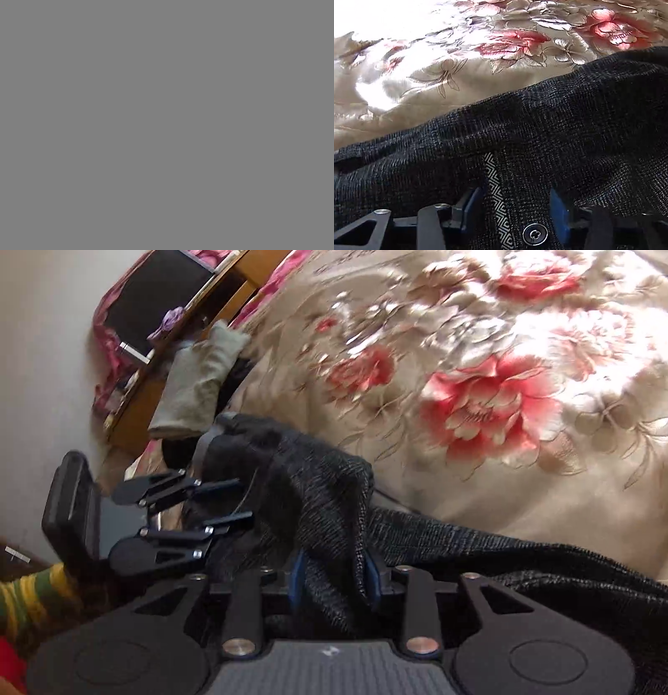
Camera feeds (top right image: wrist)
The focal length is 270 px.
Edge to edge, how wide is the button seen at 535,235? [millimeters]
14 millimeters
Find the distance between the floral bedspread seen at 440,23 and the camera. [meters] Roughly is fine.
0.34 meters
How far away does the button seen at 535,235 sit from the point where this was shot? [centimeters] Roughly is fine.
14 centimeters
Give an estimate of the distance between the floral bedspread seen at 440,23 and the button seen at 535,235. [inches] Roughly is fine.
12 inches
